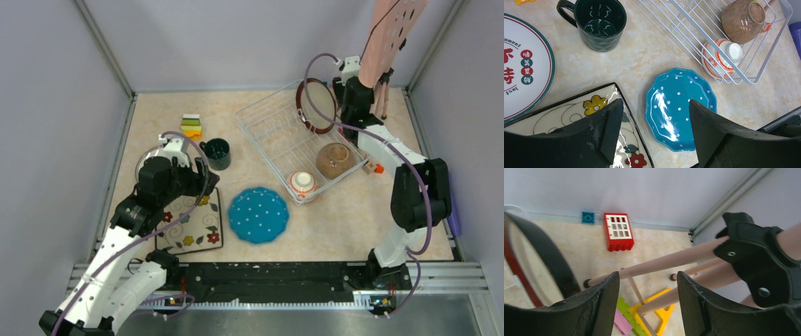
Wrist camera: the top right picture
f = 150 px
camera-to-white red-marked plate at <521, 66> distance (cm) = 27.9
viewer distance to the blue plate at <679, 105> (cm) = 37.4
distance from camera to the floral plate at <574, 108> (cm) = 28.8
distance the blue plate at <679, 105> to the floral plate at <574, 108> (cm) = 23.1
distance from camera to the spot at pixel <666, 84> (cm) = 37.1
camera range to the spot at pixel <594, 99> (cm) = 30.3
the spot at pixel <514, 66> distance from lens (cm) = 27.5
